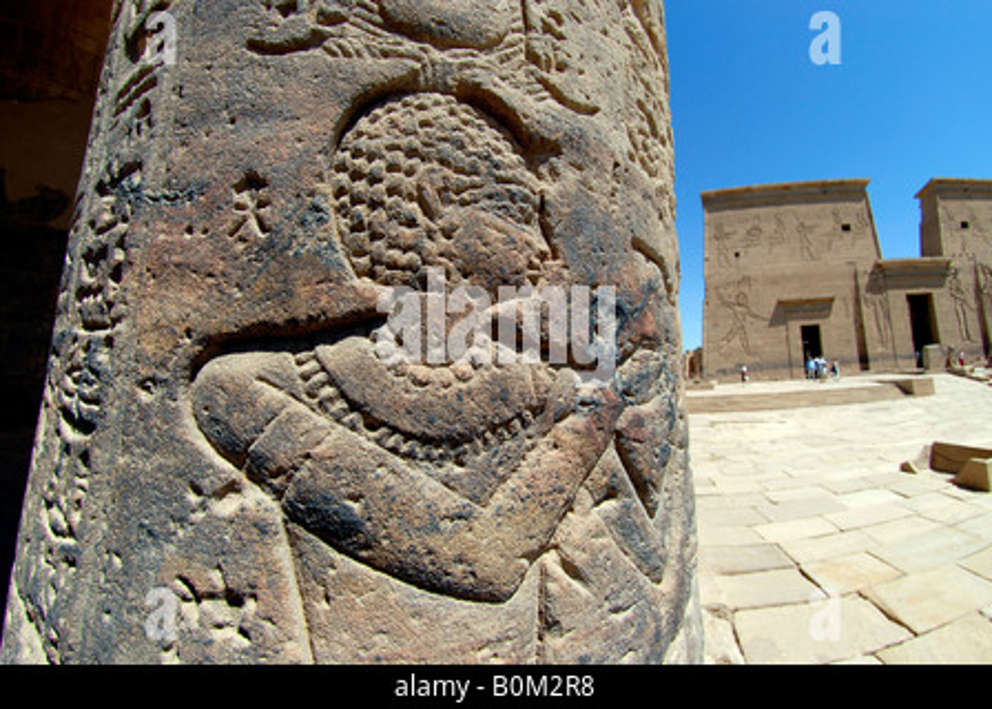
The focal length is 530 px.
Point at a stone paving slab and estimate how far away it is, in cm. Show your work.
Position in the image: (815, 632)
Opposite edges: (738, 634), (904, 628)
Apparent size = sqrt((904 - 738)**2 + (634 - 628)**2) = 166 px
Actual size ~ 75.0 cm
Depth = focal length * actual size / apparent size = 530 * 75.0 / 166 = 239.5 cm
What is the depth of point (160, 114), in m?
1.730
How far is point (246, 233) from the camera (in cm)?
160.9
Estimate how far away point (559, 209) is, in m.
1.755
